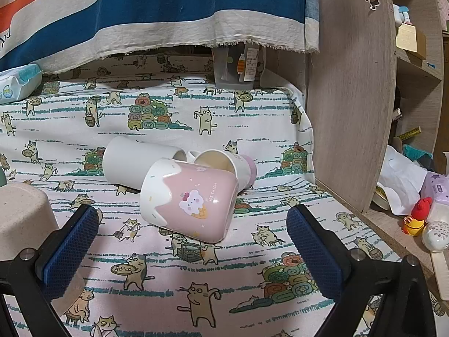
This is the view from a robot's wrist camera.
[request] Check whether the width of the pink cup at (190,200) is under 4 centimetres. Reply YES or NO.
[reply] NO
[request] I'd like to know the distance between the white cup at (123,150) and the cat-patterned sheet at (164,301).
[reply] 22.4 centimetres
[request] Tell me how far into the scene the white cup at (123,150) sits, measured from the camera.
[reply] 32.8 centimetres
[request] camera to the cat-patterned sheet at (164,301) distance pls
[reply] 16.1 centimetres
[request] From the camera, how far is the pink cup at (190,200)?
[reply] 21.6 centimetres
